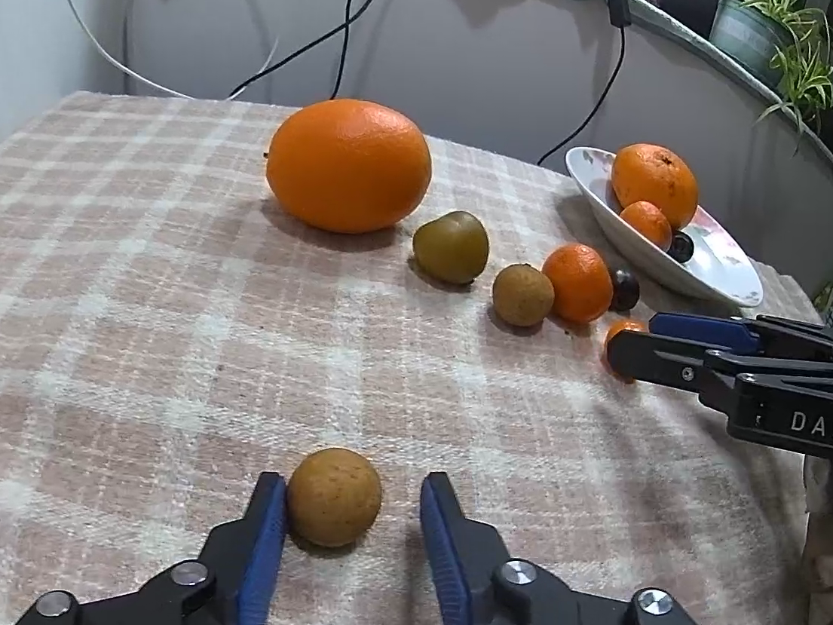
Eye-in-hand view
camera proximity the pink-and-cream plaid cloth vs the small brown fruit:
the small brown fruit
